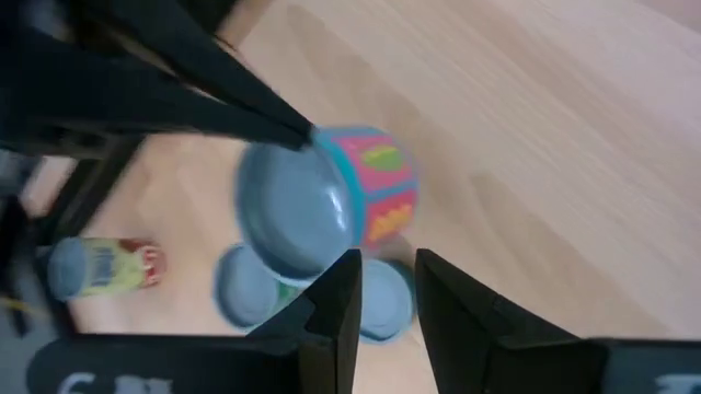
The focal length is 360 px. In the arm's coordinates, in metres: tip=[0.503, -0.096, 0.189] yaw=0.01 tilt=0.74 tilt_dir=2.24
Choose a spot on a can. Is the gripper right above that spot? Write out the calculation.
Can: at (99, 266)
Where the gripper would land: (476, 269)
Offset right in the image ≈ -0.366 m
Offset up in the image ≈ 0.007 m
Image right, in the arm's axes = (cos(yaw), sin(yaw)) = (cos(0.01), sin(0.01)) = (1.000, 0.010)
Image up, in the arm's axes = (-sin(yaw), cos(yaw)) = (-0.010, 1.000)
Move = offset right × image right + offset up × image up = -0.366 × (1.000, 0.010) + 0.007 × (-0.010, 1.000) = (-0.366, 0.003) m
New position = tip + move = (0.503, -0.096) + (-0.366, 0.003) = (0.137, -0.093) m
Length of the move = √((-0.366)² + 0.003²) = 0.366 m
Lined up (within 0.02 m)? 0.366 ≥ 0.02, so no
